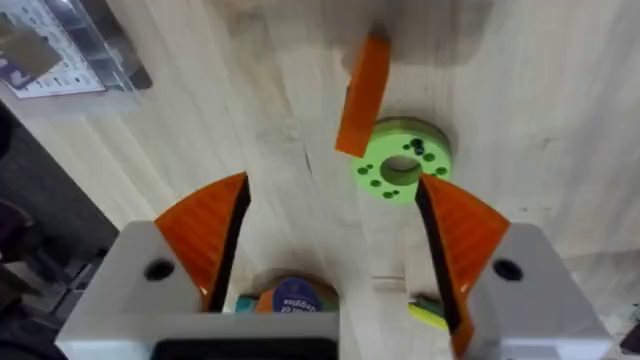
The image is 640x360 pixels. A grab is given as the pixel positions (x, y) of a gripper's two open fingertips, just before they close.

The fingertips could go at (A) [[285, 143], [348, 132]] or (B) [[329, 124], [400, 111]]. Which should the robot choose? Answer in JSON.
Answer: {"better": "B", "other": "finger_hits_object"}

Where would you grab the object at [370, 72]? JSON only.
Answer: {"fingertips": [[332, 93], [393, 114]]}

